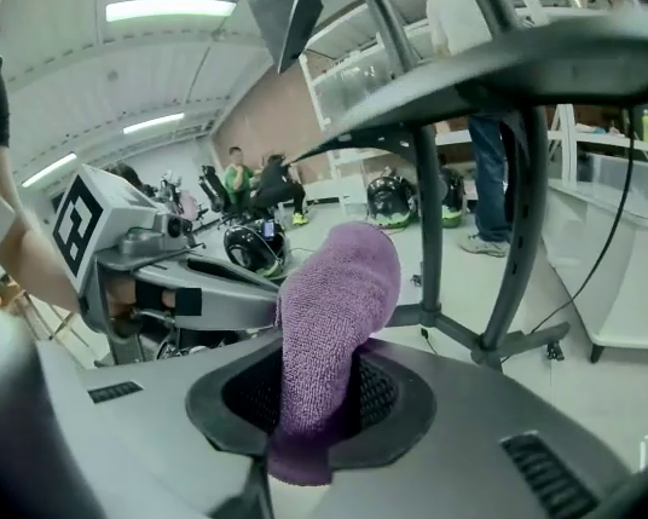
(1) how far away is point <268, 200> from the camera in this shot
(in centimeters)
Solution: 222.9 cm
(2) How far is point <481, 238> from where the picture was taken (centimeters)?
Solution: 79.4 cm
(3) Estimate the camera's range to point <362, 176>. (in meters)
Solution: 2.240 m
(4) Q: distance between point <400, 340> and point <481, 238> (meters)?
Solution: 0.711 m
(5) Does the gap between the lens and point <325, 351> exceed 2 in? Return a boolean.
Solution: True
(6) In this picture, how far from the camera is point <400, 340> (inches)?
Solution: 23.3 in
